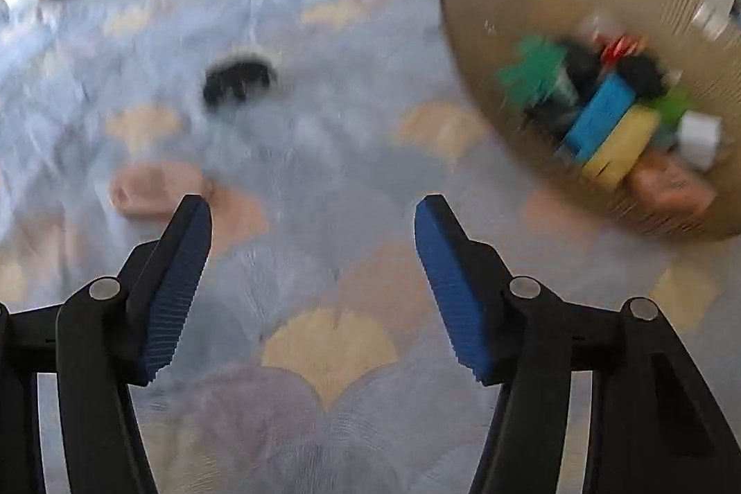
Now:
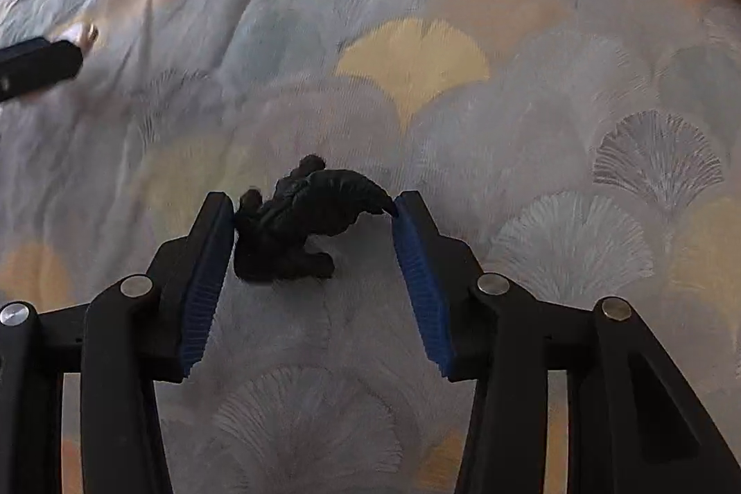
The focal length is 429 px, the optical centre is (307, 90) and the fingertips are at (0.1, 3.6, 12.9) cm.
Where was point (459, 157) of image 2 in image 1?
[377, 431]
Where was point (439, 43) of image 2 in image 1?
[350, 332]
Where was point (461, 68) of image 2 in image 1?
[371, 354]
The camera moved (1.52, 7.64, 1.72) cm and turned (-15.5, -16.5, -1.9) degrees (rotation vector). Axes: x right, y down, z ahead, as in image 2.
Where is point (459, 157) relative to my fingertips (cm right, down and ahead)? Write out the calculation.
Match in image 1: (377, 431)
Lens distortion: too large to triangulate
Depth by eye: about 12.9 cm
Right of the camera: about 4.8 cm
Down from the camera: about 2.1 cm
From the fingertips = (right, down, depth) - fingertips = (4.8, 2.1, 12.9) - (0.1, 3.6, 12.9) = (4.7, -1.5, 0.0) cm
If I closed now, would that point be between the fingertips? maybe
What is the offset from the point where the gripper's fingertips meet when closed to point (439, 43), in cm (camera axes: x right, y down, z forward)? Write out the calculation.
Match in image 1: (350, 332)
Lens distortion: too large to triangulate
Depth by eye: about 15.6 cm
Right of the camera: about 5.0 cm
Down from the camera: about -1.8 cm
From the fingertips = (right, down, depth) - fingertips = (5.0, -1.8, 15.6) - (0.1, 3.6, 12.9) = (4.9, -5.4, 2.7) cm
If I closed now, would that point be between the fingertips? no
